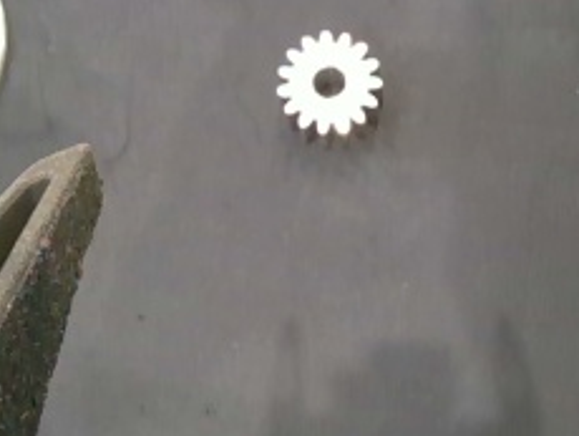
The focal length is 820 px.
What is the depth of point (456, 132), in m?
0.412
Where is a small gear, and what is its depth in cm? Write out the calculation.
Pixel: (333, 81)
Opposite edges: (322, 135), (337, 35)
Span in pixels = sqrt((337 - 322)^2 + (135 - 35)^2) = 101 px
Physical span: about 4.8 cm
Distance = focal length * physical span / span in pixels = 820 * 4.8 / 101 = 39.0 cm
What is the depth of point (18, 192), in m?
0.110
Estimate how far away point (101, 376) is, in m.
0.408
